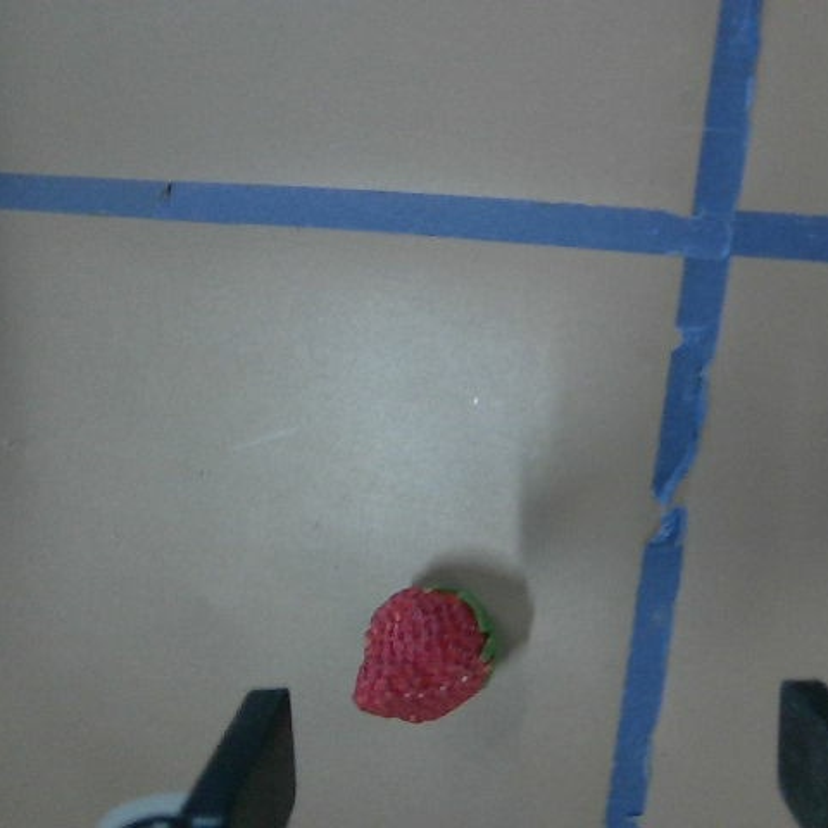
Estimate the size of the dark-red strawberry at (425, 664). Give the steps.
Actual size ≈ 3.1 cm
Opposite edges: (414, 721), (442, 589)
Apparent size = sqrt((442 - 414)^2 + (721 - 589)^2) = 135 px
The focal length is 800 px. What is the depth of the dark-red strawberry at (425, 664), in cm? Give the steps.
Distance from the camera = focal length * actual size / apparent size = 800 * 3.1 / 135 = 18.4 cm
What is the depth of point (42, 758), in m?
0.25
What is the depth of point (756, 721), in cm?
19.5
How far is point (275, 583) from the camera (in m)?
0.22
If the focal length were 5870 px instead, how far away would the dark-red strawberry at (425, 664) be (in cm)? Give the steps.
Distance from the camera = focal length * actual size / apparent size = 5870 * 3.1 / 135 = 134.8 cm
